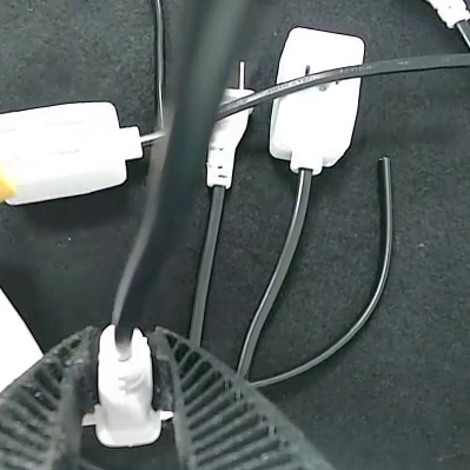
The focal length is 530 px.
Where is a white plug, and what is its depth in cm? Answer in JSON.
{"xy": [125, 403], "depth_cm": 12.2}
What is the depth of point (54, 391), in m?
0.106
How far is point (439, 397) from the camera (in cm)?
19.5
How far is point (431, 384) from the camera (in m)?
0.196
